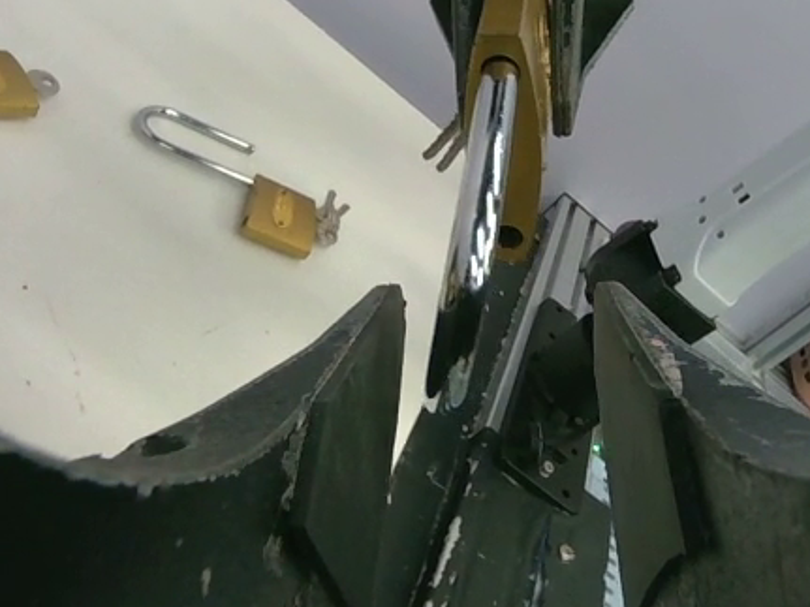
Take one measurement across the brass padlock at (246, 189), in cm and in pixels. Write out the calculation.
Physical span ≈ 14.9 cm
Opposite edges: (135, 125), (335, 241)
Apparent span = sqrt((335 - 135)^2 + (241 - 125)^2) = 231 px
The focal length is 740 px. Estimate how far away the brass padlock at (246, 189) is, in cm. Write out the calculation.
Distance from the camera = focal length * physical span / apparent span = 740 * 14.9 / 231 = 47.7 cm
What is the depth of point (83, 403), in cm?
33.3
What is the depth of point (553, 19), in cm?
18.7
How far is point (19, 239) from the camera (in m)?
0.367
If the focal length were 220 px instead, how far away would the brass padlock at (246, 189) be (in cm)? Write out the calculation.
Distance from the camera = focal length * physical span / apparent span = 220 * 14.9 / 231 = 14.2 cm
